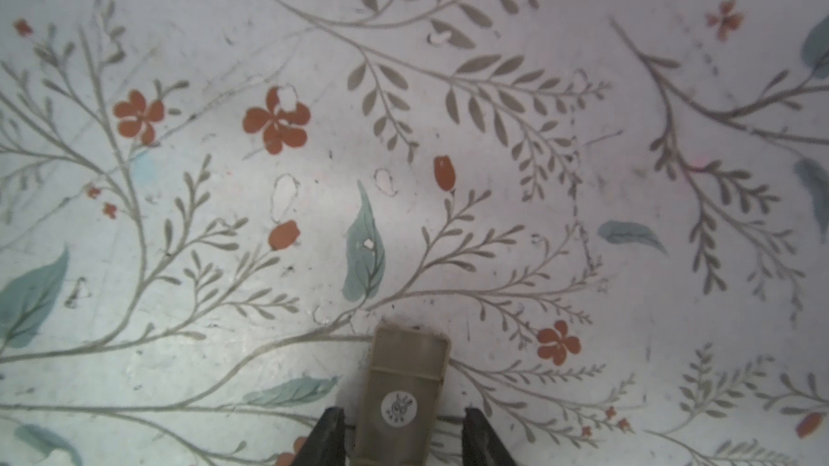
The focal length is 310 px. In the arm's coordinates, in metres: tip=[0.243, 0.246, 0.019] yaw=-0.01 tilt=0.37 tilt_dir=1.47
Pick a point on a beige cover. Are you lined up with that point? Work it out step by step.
Beige cover: pixel (409, 358)
Spot straight below the gripper: (398, 420)
Offset right in the picture ~ 0.004 m
Offset up in the picture ~ 0.018 m
Picture right, in the arm's axes = (cos(yaw), sin(yaw)) = (cos(-0.01), sin(-0.01)) = (1.000, -0.010)
Picture up, in the arm's axes = (-sin(yaw), cos(yaw)) = (0.010, 1.000)
Move = offset right * picture right + offset up * picture up = 0.004 * (1.000, -0.010) + 0.018 * (0.010, 1.000) = (0.004, 0.018) m
New position = tip + move = (0.243, 0.246) + (0.004, 0.018) = (0.247, 0.264) m
Distance to move = sqrt(0.004**2 + 0.018**2) = 0.018 m
Lined up (within 0.02 m)? 0.018 < 0.02, so yes
